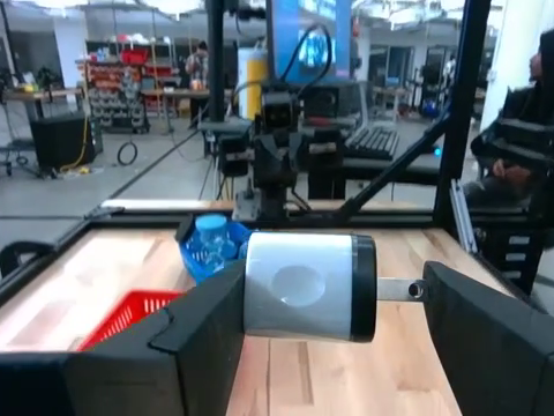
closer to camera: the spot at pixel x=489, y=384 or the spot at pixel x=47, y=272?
The spot at pixel x=489, y=384, it seems.
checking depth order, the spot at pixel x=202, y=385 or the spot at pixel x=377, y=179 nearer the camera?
The spot at pixel x=202, y=385 is the nearer one.
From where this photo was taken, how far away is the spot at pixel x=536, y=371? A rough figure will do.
Its depth is about 58 millimetres.
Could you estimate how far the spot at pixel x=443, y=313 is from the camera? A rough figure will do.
I'd say 88 millimetres.
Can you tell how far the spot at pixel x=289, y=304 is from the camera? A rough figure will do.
That's 98 millimetres.
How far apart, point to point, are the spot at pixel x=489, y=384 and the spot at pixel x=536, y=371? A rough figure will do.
Close to 14 millimetres.
